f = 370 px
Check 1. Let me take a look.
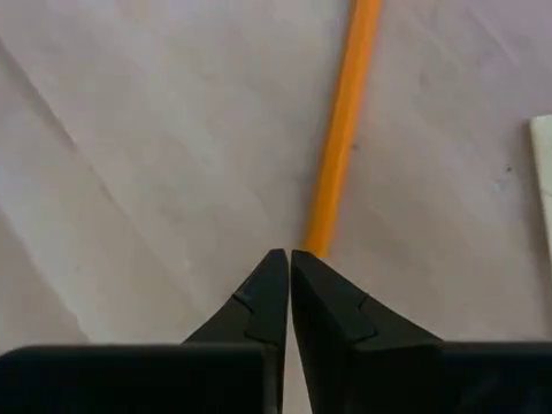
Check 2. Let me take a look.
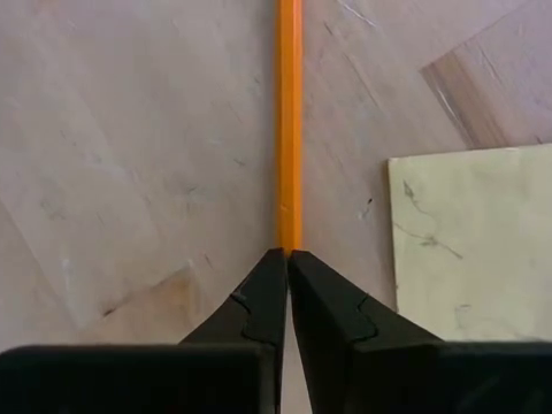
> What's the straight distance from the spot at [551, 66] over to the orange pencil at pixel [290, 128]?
7 cm
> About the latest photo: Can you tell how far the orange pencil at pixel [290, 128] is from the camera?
11 cm
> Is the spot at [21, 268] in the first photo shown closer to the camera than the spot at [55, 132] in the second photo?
No
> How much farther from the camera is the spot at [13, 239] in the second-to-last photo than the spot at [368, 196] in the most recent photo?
3 cm
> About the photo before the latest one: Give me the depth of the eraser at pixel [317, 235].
11 cm
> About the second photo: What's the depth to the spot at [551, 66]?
10 cm
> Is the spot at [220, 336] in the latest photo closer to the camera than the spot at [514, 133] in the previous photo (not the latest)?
Yes
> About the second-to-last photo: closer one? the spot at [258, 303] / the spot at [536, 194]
The spot at [258, 303]
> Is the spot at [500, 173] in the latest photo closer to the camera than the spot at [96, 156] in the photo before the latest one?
Yes
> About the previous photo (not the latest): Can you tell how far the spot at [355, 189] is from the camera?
11 cm
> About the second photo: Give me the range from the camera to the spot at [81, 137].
12 cm
